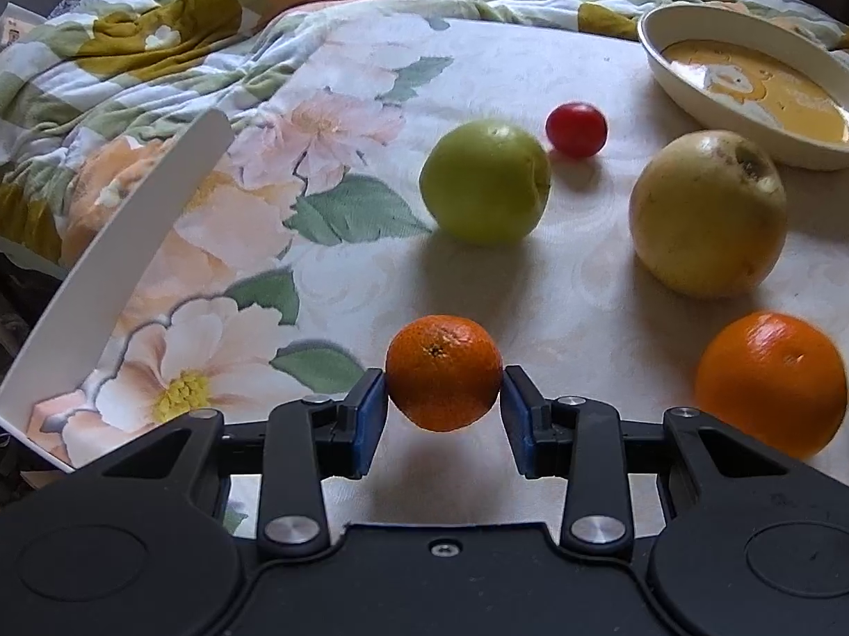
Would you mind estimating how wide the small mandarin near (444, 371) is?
3.0 centimetres
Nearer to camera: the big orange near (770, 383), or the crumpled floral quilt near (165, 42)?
the big orange
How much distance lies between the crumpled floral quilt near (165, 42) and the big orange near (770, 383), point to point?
95.0 centimetres
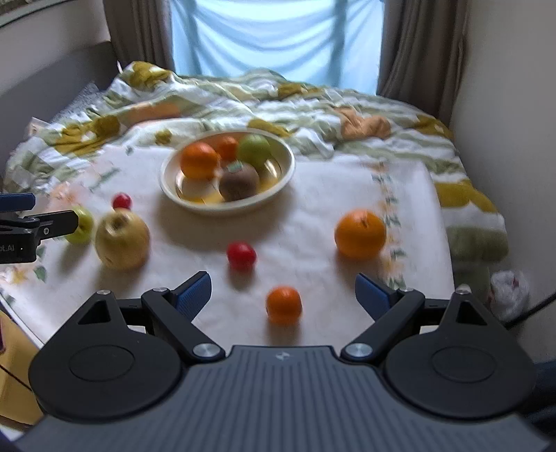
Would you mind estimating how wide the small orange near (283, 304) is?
3.2 centimetres
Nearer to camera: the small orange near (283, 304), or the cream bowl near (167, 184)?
the small orange
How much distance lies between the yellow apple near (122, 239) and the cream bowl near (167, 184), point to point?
11.4 centimetres
